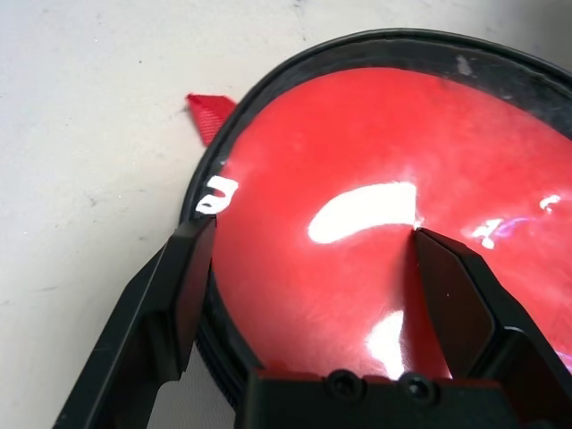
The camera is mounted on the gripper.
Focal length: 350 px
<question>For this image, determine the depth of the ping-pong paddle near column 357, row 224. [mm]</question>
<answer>approx. 134 mm</answer>
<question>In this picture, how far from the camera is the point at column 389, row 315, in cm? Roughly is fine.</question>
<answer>approx. 12 cm</answer>
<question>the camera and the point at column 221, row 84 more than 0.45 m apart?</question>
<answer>no</answer>
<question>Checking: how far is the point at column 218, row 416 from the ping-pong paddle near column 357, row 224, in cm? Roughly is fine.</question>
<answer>approx. 9 cm</answer>
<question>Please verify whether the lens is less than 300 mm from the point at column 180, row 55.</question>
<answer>yes</answer>
